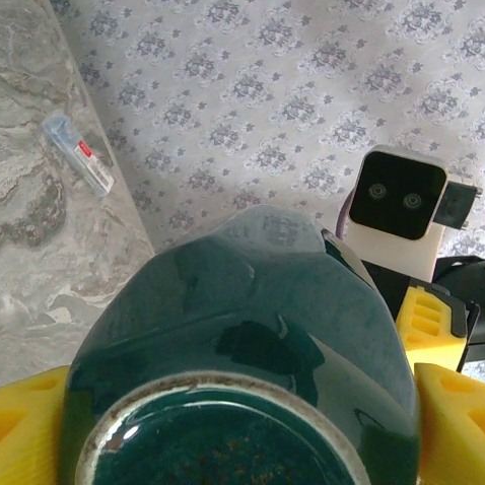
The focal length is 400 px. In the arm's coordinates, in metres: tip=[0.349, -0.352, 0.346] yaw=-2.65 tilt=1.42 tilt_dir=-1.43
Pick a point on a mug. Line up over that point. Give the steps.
Mug: pixel (246, 323)
Going straight down, the gripper lands: left of the picture
Error right in the picture ≈ -0.035 m, ignoring height (the point only appears right of the landing spot because of the viewpoint)
Error up in the picture ≈ -0.005 m
Picture right, in the arm's axes = (cos(yaw), sin(yaw)) = (cos(-2.65), sin(-2.65)) = (-0.882, -0.472)
Picture up, in the arm's axes = (-sin(yaw), cos(yaw)) = (0.472, -0.882)
Move = error right * picture right + error up * picture up = -0.035 * (-0.882, -0.472) + (-0.005) * (0.472, -0.882) = (0.029, 0.021) m
New position = tip + move = (0.349, -0.352) + (0.029, 0.021) = (0.378, -0.331) m
Length of the move = sqrt(0.029^2 + 0.021^2) = 0.036 m
Lined up before moving (within 0.02 m)? 0.036 >= 0.02, so no
